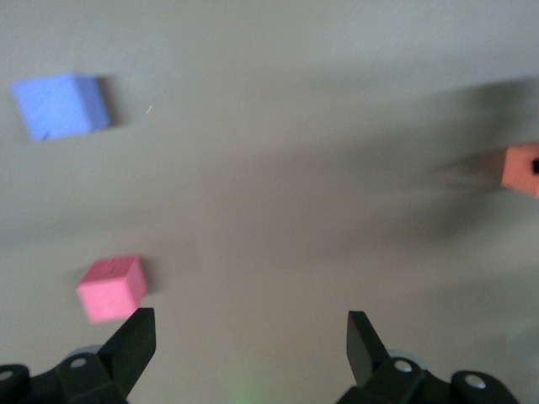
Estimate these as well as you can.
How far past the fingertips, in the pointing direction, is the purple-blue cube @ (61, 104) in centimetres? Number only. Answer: 18
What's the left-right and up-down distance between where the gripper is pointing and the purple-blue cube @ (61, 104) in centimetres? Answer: left: 21, then up: 15
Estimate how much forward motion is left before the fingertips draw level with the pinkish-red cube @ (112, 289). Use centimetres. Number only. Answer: 25
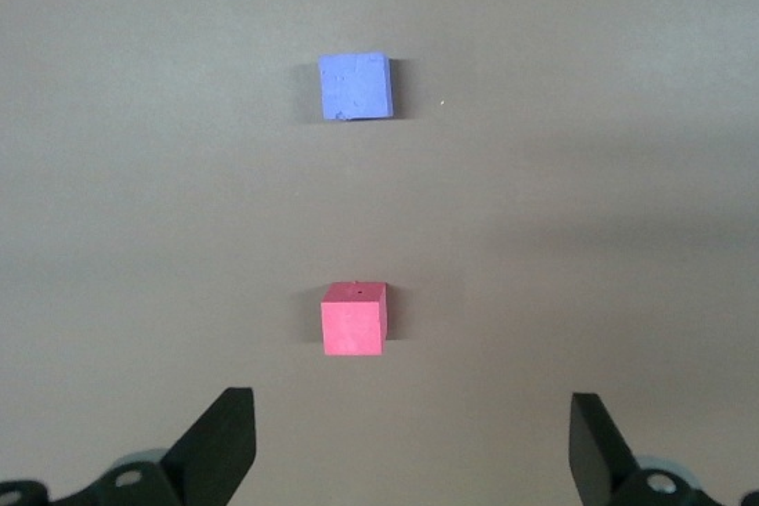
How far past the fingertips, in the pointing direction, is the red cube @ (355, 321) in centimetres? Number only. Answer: 38
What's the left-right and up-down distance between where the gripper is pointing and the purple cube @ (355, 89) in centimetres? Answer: left: 8, then up: 15
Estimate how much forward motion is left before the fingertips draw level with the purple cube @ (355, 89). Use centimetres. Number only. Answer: 35
